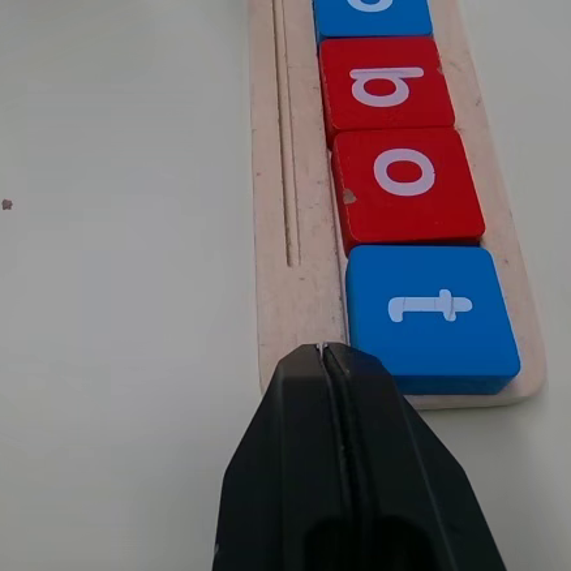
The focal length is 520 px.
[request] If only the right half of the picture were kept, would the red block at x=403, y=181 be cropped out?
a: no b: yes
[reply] a
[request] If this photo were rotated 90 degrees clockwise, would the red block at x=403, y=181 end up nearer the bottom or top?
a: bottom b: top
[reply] a
